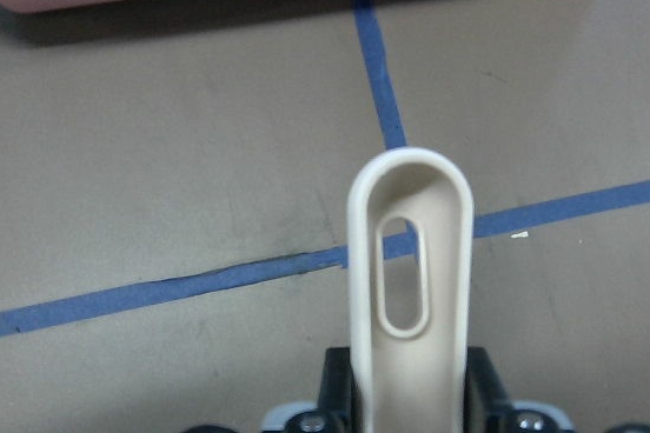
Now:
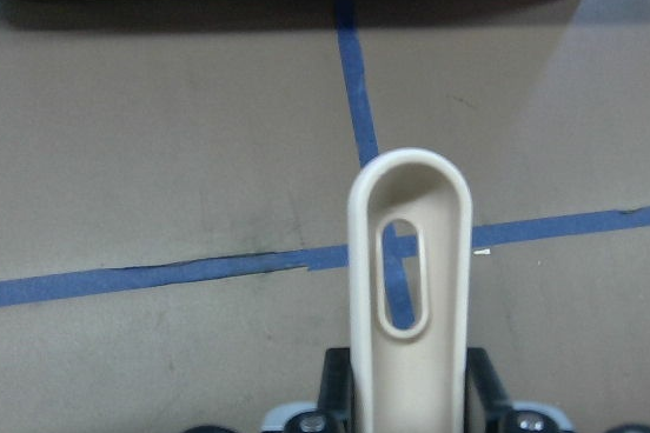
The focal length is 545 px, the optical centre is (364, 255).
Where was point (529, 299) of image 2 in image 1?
[571, 281]
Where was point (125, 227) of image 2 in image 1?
[159, 239]
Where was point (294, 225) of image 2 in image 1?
[325, 223]
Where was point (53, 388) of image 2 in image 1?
[107, 402]
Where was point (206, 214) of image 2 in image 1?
[236, 219]
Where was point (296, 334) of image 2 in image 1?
[334, 334]
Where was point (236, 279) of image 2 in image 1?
[271, 283]
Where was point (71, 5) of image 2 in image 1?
[83, 14]
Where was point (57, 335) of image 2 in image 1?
[105, 351]
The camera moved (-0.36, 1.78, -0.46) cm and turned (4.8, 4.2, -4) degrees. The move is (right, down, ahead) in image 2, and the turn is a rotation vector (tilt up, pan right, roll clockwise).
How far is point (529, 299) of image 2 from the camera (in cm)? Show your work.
In image 1: (571, 281)
Lens distortion: small
Corrected for the turn = (571, 281) rotated by (-4.8, -4.2, 4) degrees = (524, 339)
Parallax in y = 339 - 299 = 40 px
Pixels from centre = 339 - 255 = 84 px
Depth = (focal length * move down - pixels from centre * move ahead) / parallax = (545 * 1.78 - 84 * (-0.46)) / 40 = (970.1 - (-38.64)) / 40 = 1008.74 / 40 = 25.2 cm
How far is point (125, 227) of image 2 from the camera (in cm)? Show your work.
In image 1: (159, 239)
Lens distortion: small
Corrected for the turn = (159, 239) rotated by (-4.8, -4.2, 4) degrees = (112, 269)
Parallax in y = 269 - 227 = 42 px
Pixels from centre = 269 - 255 = 14 px
Depth = (focal length * move down - pixels from centre * move ahead) / parallax = (545 * 1.78 - 14 * (-0.46)) / 42 = (970.1 - (-6.44)) / 42 = 976.54 / 42 = 23.3 cm
